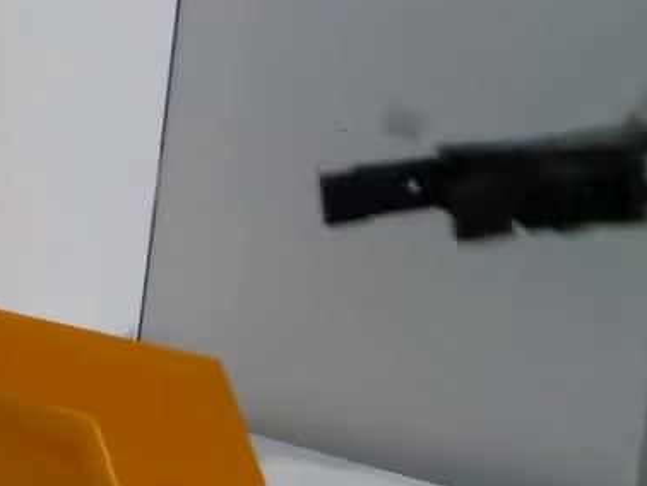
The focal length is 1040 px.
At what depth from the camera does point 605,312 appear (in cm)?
80.0

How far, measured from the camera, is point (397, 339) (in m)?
0.833

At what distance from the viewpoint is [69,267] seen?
75.4 centimetres

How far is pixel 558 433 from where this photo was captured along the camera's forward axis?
2.665ft

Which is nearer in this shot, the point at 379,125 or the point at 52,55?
the point at 52,55

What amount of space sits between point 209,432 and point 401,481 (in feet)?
0.932

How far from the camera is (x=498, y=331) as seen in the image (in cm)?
81.6

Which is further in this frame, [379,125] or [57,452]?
[379,125]

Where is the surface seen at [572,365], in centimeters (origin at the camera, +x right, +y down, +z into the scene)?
(18.5, 9.1, 80.7)

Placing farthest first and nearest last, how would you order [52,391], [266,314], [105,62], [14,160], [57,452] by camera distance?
[266,314]
[105,62]
[14,160]
[52,391]
[57,452]

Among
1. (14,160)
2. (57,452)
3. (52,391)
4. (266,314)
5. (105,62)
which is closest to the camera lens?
(57,452)

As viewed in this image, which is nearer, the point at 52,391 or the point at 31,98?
the point at 52,391

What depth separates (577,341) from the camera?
2.641 feet

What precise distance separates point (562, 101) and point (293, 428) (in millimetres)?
332

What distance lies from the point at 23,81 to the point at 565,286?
42.3 cm

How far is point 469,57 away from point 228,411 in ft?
1.272

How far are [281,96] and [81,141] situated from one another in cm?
18.1

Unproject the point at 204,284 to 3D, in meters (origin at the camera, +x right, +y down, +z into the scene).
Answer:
(-0.099, 0.035, 0.868)

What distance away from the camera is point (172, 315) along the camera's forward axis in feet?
2.875

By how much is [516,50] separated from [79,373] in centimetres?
42.5

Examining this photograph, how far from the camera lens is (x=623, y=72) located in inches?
30.94

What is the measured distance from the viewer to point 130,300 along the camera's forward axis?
0.861 metres

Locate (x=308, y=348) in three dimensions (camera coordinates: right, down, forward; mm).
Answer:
(-12, 86, 850)
